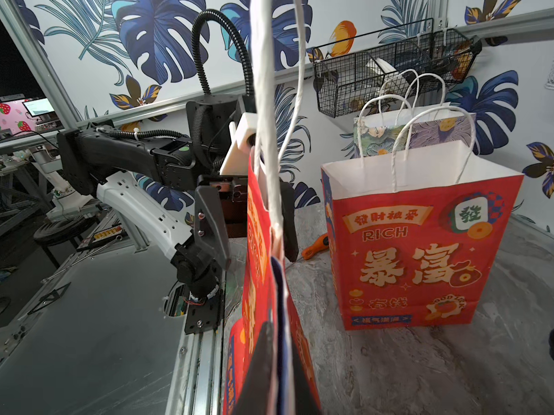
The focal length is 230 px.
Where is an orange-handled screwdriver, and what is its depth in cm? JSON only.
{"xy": [320, 245], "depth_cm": 60.5}
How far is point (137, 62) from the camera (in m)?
0.591
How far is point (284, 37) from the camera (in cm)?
62.0
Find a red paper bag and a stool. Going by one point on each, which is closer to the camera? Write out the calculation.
Red paper bag: pixel (417, 208), depth ≈ 28.9 cm
Stool: pixel (52, 234), depth ≈ 136.5 cm
Compare the depths: 28.9 < 136.5
Closer to the camera: red paper bag
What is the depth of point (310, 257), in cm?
59.9
